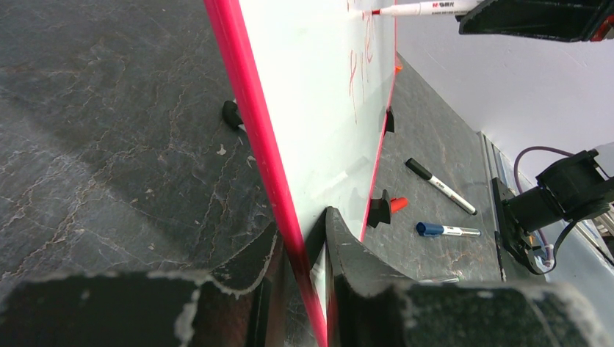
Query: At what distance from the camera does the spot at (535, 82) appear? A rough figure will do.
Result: Somewhere near 689 millimetres.
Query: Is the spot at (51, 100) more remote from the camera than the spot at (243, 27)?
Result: Yes
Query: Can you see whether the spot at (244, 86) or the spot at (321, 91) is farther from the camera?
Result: The spot at (321, 91) sits farther back.
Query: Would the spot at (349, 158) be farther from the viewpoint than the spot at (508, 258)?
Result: No
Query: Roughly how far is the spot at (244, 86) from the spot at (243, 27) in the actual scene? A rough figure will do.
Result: Looks like 12 millimetres.
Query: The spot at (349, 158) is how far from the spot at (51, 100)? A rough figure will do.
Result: ~173 millimetres
